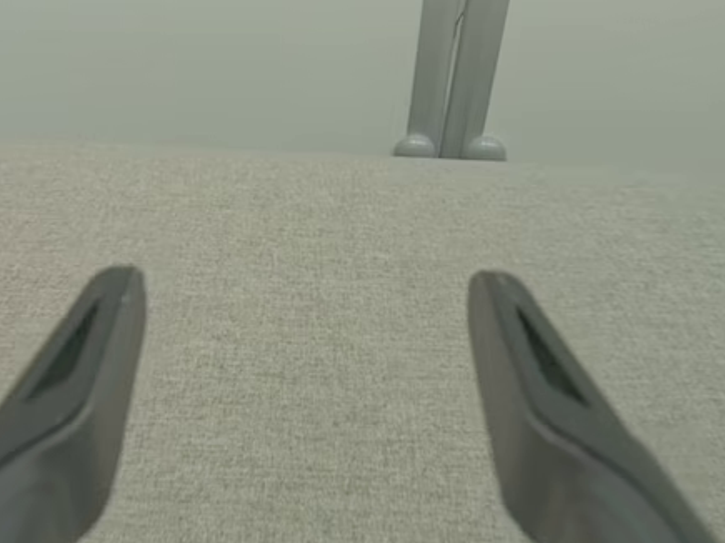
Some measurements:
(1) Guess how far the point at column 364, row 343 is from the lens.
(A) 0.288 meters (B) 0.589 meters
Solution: A
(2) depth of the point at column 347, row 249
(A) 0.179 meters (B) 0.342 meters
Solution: B
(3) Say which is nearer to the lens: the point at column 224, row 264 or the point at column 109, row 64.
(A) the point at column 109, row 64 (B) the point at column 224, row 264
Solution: B
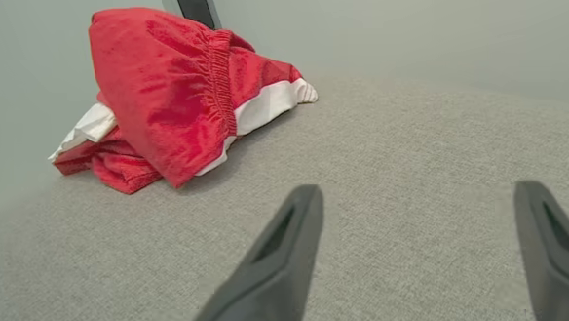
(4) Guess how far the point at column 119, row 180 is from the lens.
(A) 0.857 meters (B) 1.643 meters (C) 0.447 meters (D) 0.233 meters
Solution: C
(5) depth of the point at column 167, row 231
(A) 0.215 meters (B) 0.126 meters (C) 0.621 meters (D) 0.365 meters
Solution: D
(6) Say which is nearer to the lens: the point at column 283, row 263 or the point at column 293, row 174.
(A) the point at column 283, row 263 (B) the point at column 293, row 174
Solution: A
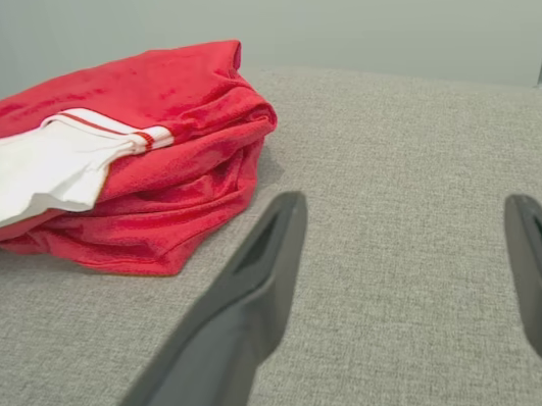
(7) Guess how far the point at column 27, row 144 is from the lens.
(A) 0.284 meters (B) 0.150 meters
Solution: A
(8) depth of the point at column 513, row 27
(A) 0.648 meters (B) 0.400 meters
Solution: A
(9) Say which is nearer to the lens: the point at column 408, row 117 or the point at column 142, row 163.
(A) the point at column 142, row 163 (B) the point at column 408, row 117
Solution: A
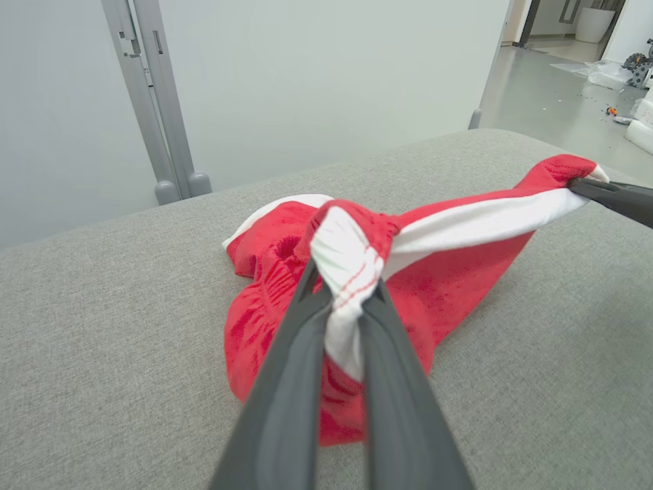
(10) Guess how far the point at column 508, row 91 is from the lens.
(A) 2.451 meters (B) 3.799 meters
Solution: A
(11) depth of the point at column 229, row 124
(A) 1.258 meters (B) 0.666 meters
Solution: B
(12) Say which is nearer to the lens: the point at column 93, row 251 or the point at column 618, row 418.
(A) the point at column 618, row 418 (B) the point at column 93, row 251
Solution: A
